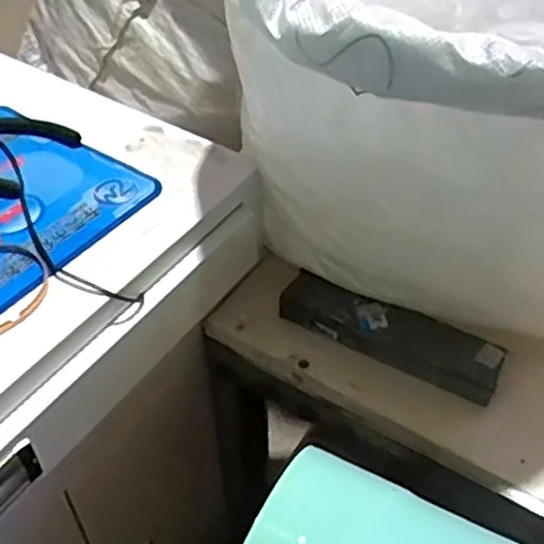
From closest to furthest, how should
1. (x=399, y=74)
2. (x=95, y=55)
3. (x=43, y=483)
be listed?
1. (x=399, y=74)
2. (x=43, y=483)
3. (x=95, y=55)

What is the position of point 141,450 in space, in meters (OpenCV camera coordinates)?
(-0.138, 0.193, 0.779)

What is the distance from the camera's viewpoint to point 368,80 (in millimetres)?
364

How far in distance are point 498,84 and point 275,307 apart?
1.109 feet

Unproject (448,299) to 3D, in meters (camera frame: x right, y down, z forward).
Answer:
(0.141, 0.022, 0.534)

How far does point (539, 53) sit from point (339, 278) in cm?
28.8

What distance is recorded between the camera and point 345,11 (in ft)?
1.164

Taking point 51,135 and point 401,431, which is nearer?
point 401,431

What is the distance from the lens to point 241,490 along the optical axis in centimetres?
82.9

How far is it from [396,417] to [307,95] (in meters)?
0.275

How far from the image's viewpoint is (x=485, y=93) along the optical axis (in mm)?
337

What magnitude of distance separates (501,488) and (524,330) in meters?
0.132

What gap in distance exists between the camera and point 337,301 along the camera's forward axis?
593 mm

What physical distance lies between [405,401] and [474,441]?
0.064m

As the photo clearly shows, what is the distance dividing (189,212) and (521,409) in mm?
314

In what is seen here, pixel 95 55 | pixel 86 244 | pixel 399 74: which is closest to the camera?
pixel 399 74

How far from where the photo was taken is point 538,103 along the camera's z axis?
1.102 ft

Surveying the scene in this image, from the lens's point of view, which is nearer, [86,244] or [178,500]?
[86,244]

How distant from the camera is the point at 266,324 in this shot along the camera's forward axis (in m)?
0.616

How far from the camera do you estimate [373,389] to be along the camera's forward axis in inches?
22.47

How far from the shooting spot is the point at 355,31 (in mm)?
349

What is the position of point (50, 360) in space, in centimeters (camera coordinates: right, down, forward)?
(-13.9, 5.6, 46.1)

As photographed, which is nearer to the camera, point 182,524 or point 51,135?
point 51,135
